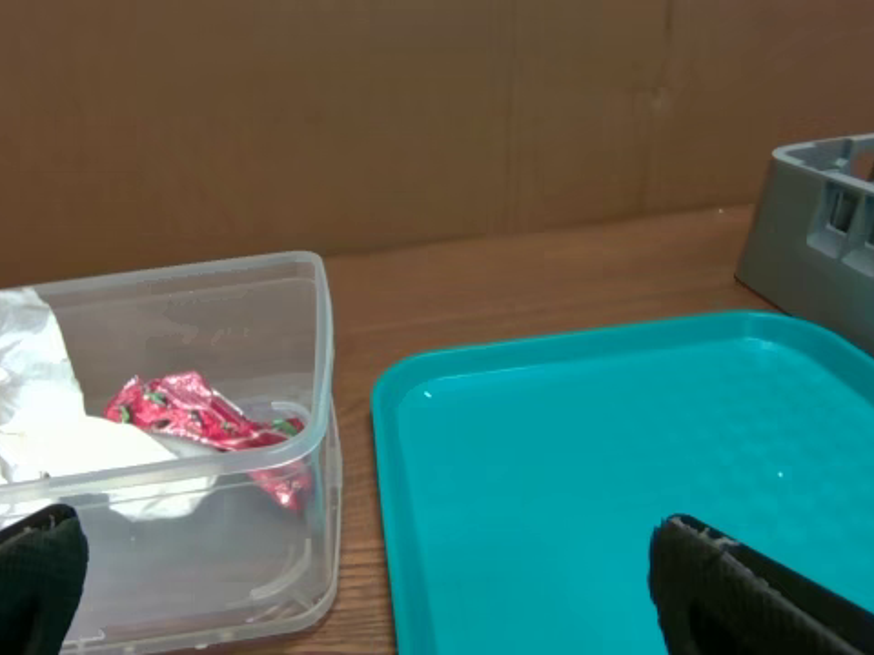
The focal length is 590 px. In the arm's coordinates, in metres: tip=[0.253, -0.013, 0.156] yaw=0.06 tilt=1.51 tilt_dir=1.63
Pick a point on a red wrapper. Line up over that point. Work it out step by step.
Red wrapper: at (173, 406)
Going straight down, the gripper lands: below the picture
Error right in the picture ≈ -0.127 m
Error up in the picture ≈ 0.214 m
Picture right, in the arm's axes = (cos(yaw), sin(yaw)) = (cos(0.06), sin(0.06)) = (0.998, 0.060)
Picture up, in the arm's axes = (-sin(yaw), cos(yaw)) = (-0.060, 0.998)
Move = error right × picture right + error up × picture up = -0.127 × (0.998, 0.060) + 0.214 × (-0.060, 0.998) = (-0.140, 0.206) m
New position = tip + move = (0.253, -0.013) + (-0.140, 0.206) = (0.113, 0.193) m
Length of the move = √((-0.140)² + 0.206²) = 0.249 m
Lined up before the move (within 0.02 m)? 0.249 ≥ 0.02, so no
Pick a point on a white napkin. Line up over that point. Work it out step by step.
White napkin: at (15, 430)
Going straight down, the gripper lands: below the picture
Error right in the picture ≈ -0.202 m
Error up in the picture ≈ 0.182 m
Picture right, in the arm's axes = (cos(yaw), sin(yaw)) = (cos(0.06), sin(0.06)) = (0.998, 0.060)
Picture up, in the arm's axes = (-sin(yaw), cos(yaw)) = (-0.060, 0.998)
Move = error right × picture right + error up × picture up = -0.202 × (0.998, 0.060) + 0.182 × (-0.060, 0.998) = (-0.213, 0.170) m
New position = tip + move = (0.253, -0.013) + (-0.213, 0.170) = (0.040, 0.157) m
Length of the move = √((-0.213)² + 0.170²) = 0.273 m
Lined up before the move (within 0.02 m)? 0.273 ≥ 0.02, so no
